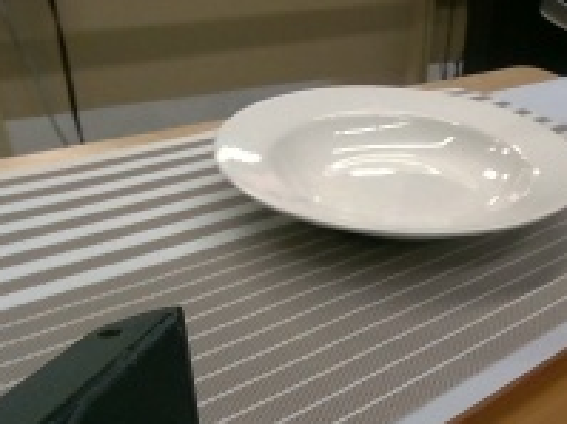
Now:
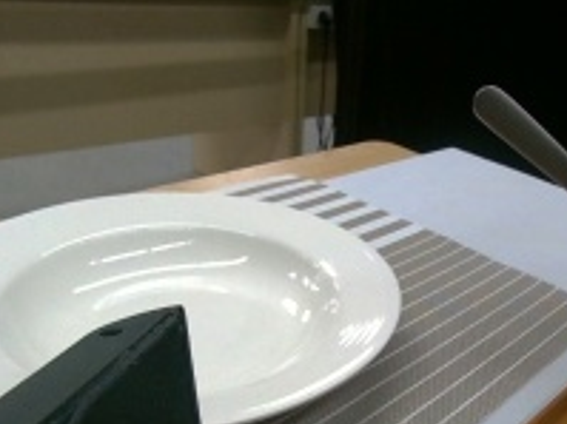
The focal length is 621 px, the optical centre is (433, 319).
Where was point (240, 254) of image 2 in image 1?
[447, 136]
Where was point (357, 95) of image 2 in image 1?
[488, 30]
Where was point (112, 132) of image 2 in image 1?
[259, 74]
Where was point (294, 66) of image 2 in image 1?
[424, 12]
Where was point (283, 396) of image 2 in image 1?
[509, 220]
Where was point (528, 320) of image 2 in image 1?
out of view
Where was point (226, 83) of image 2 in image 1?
[360, 28]
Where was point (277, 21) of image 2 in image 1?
out of view
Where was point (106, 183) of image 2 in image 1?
hidden
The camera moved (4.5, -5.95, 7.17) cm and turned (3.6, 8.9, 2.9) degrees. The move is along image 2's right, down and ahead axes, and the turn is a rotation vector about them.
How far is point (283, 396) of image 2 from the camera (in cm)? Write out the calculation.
Match in image 1: (509, 220)
Lens distortion: small
With the camera's turn undone = (509, 220) rotated by (-3.6, -8.9, -2.9) degrees = (408, 259)
Disparity in y = 259 - 396 = -137 px
Pixels from centre = 259 - 319 = -60 px
Depth = (focal length * move down - pixels from centre * move ahead) / disparity = (621 * (-5.95) - (-60) * 7.17) / (-137) = (-3694.95 - (-430.2)) / (-137) = -3264.75 / (-137) = 23.8 cm
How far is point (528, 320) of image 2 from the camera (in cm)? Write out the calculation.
Match in image 1: out of view, so can't triangulate
Depth: about 37.9 cm
